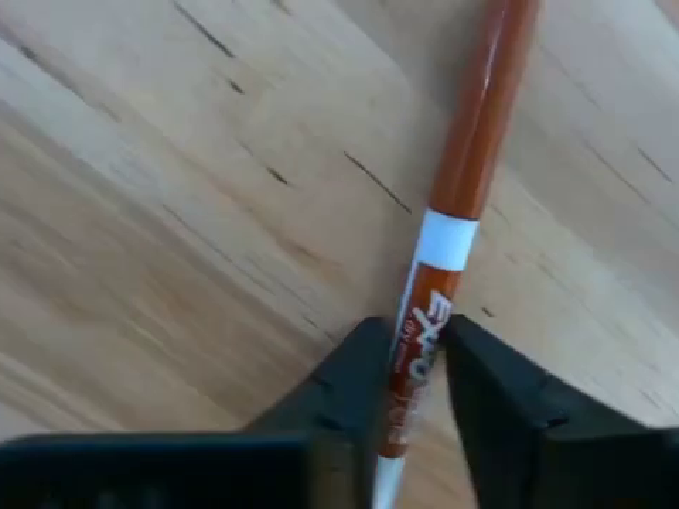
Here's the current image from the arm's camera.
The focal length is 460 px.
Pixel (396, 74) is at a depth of 8 centimetres.
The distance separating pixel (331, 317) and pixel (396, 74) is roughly 5 centimetres.
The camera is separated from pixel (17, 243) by 9 centimetres.
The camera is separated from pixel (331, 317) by 10 centimetres.
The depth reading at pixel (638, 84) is 8 centimetres.
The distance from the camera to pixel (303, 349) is 10 centimetres.
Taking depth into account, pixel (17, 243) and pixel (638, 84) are 12 centimetres apart.
